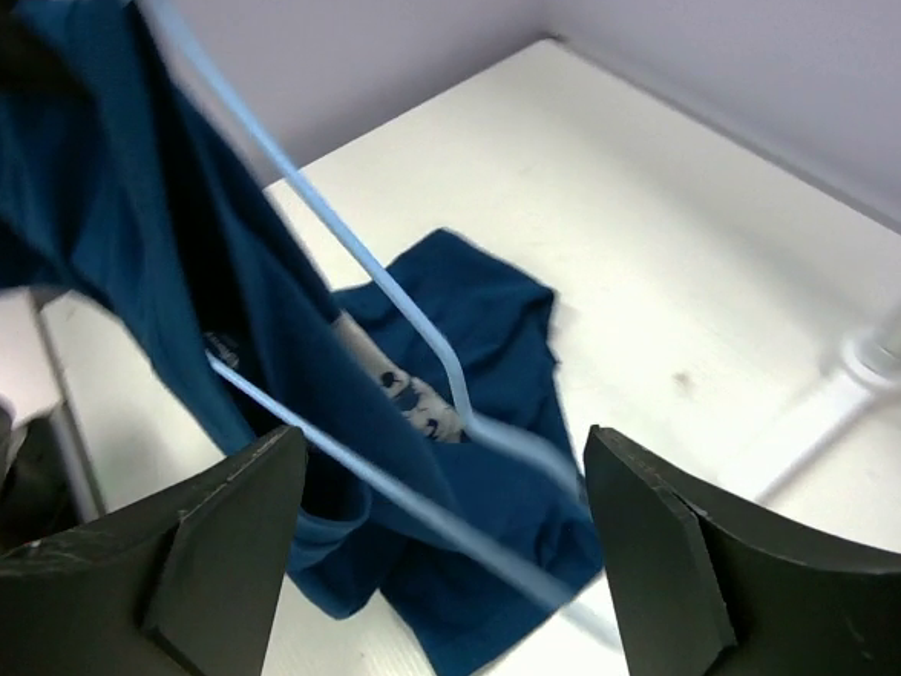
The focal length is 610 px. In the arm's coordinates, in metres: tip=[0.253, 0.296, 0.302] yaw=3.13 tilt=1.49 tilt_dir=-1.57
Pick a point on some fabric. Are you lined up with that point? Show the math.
Fabric: at (115, 200)
Spot straight below the gripper: (517, 658)
Gap right in the picture: about -0.123 m
Gap up in the picture: about 0.108 m
Picture right, in the arm's axes = (cos(yaw), sin(yaw)) = (cos(3.13), sin(3.13)) = (-1.000, 0.012)
Picture up, in the arm's axes = (-sin(yaw), cos(yaw)) = (-0.012, -1.000)
Move = gap right * picture right + gap up * picture up = -0.123 * (-1.000, 0.012) + 0.108 * (-0.012, -1.000) = (0.122, -0.109) m
Target = tip + move = (0.253, 0.296) + (0.122, -0.109) = (0.375, 0.187) m
Length of the move = sqrt(0.122^2 + (-0.109)^2) = 0.164 m
Lined up (within 0.02 m)? 0.164 >= 0.02, so no
